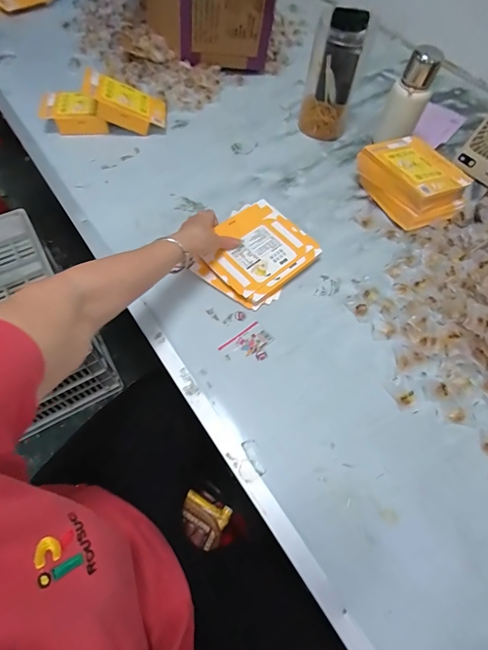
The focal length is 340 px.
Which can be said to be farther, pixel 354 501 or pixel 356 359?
pixel 356 359

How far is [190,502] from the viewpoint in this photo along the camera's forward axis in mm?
555

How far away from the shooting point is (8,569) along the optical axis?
19.1 centimetres

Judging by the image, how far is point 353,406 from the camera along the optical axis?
0.48m

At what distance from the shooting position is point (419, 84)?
2.234 ft

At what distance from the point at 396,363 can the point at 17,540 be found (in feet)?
1.60

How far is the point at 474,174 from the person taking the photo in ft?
2.47

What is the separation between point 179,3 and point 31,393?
36.78 inches

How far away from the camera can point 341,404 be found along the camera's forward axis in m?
0.48

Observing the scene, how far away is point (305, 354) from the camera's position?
52.6 centimetres

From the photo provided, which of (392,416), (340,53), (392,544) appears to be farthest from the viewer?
(340,53)

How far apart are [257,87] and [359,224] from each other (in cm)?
52.5

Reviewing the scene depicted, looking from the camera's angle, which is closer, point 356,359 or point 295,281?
point 356,359

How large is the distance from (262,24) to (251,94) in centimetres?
13.9

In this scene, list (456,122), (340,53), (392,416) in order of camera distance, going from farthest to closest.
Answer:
(456,122) > (340,53) > (392,416)

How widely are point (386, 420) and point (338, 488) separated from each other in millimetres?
119

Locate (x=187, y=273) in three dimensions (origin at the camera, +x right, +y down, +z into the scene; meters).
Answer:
(-0.098, -0.087, 0.580)

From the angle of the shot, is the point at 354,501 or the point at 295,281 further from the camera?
the point at 295,281

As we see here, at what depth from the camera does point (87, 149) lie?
0.73 meters

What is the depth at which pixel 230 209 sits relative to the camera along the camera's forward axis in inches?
26.67

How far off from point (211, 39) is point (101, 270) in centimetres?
78.0

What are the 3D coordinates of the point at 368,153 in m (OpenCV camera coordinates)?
(0.243, -0.334, 0.672)

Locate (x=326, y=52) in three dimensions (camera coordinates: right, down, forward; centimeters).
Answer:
(16.5, -54.5, 69.1)
